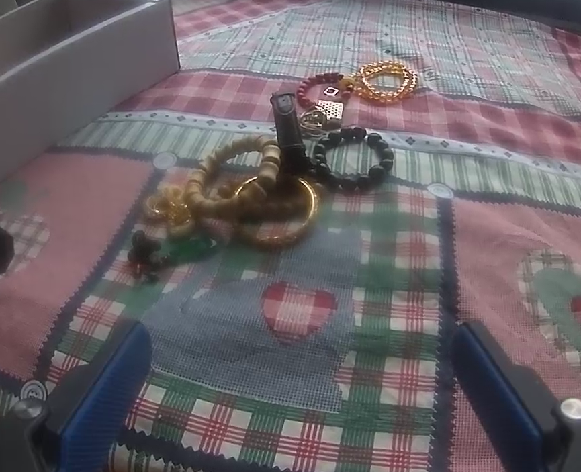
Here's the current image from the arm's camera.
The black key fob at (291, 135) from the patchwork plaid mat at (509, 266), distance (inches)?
8 in
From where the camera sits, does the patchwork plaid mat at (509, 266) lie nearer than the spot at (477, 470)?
No
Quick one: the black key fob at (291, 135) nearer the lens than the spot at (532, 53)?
Yes
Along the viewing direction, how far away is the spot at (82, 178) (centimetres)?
35 cm
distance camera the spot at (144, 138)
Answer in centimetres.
39 cm
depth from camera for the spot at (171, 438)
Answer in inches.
8 in
